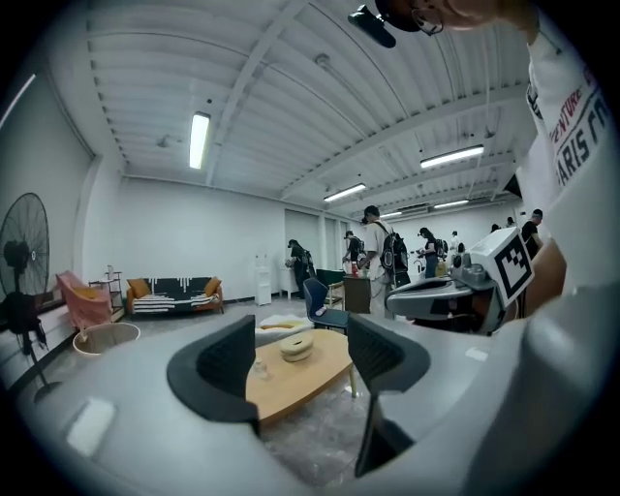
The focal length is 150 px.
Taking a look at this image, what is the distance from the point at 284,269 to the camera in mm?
3849

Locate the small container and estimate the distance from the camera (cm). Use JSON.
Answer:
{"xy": [259, 369], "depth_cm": 59.0}

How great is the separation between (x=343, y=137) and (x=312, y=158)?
0.752m

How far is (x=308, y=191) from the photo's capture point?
4056 millimetres

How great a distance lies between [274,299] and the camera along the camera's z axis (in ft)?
11.732

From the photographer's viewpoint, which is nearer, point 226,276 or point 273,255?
point 226,276

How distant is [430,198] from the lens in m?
3.902

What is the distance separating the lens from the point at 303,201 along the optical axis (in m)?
4.583

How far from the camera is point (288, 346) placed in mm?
770

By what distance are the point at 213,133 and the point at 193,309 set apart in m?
2.897

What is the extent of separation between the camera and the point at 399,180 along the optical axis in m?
3.314

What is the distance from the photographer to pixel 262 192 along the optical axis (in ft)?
12.066

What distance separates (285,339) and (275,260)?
3264mm

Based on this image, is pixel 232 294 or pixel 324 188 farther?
pixel 324 188

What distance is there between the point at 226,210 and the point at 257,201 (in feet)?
2.956

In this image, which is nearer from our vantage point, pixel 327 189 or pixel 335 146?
pixel 335 146

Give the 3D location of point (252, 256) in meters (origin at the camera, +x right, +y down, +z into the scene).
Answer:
(-1.422, 0.256, 3.584)

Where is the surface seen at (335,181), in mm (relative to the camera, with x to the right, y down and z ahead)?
(702, -1651, 3508)
